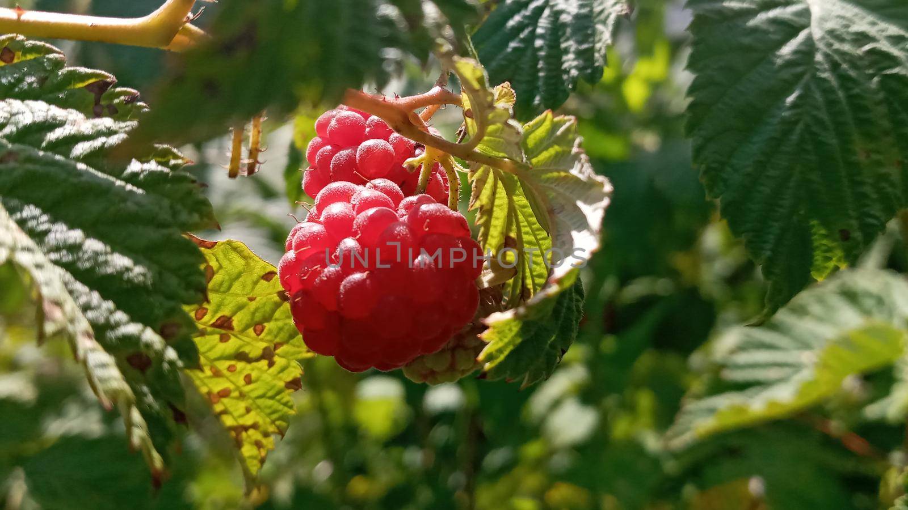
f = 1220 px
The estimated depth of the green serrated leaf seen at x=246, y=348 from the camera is 0.136 meters.
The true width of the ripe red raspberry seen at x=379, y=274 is 0.019 meters.
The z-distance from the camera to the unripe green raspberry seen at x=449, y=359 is 0.129 meters.
